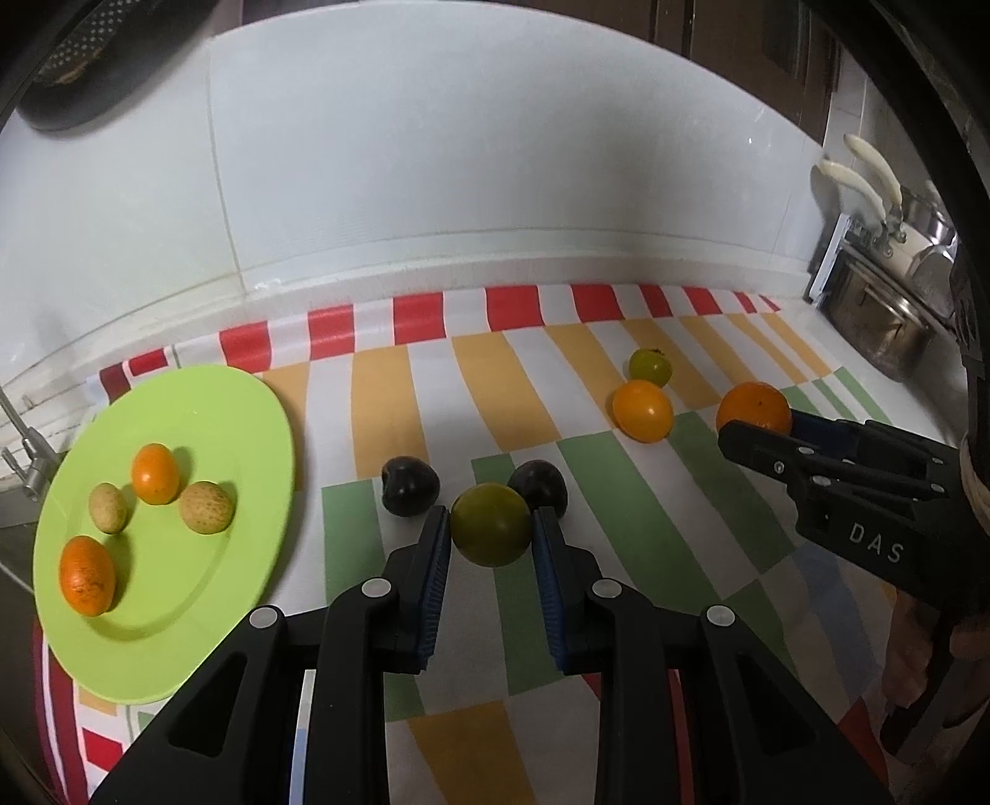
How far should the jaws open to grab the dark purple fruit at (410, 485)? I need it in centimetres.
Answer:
2.5 cm.
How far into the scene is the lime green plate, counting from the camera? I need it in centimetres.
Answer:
12.3 cm.
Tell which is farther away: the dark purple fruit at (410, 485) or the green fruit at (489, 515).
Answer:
The dark purple fruit.
